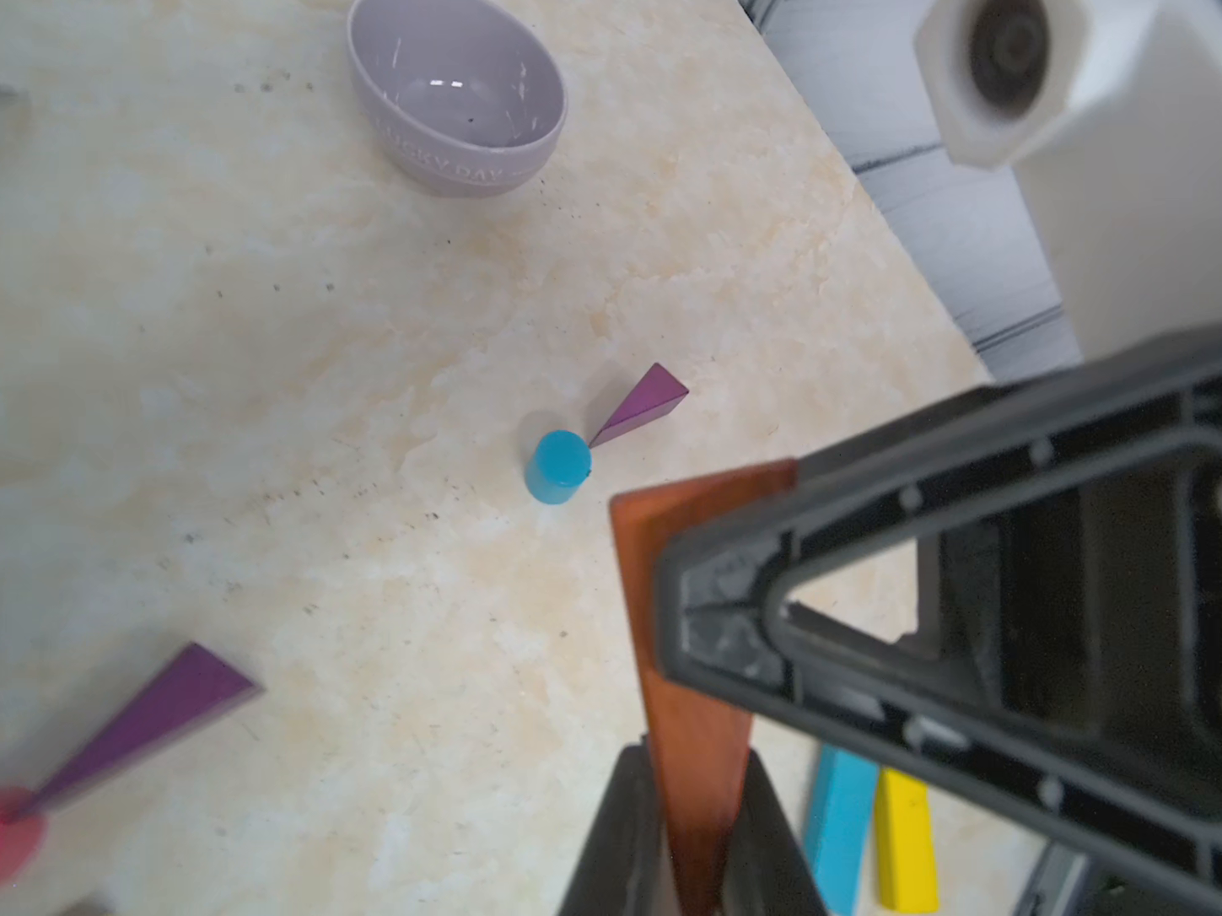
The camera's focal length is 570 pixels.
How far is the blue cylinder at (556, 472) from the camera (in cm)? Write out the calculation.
Physical span: about 3.7 cm
Edges: (540, 501), (577, 435)
Span in pixels = sqrt((577 - 540)^2 + (501 - 435)^2) = 76 px
Distance from the camera = focal length * physical span / span in pixels = 570 * 3.7 / 76 = 27.8 cm
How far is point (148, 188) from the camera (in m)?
0.272
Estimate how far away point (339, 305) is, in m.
0.292
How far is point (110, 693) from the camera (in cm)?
20.4
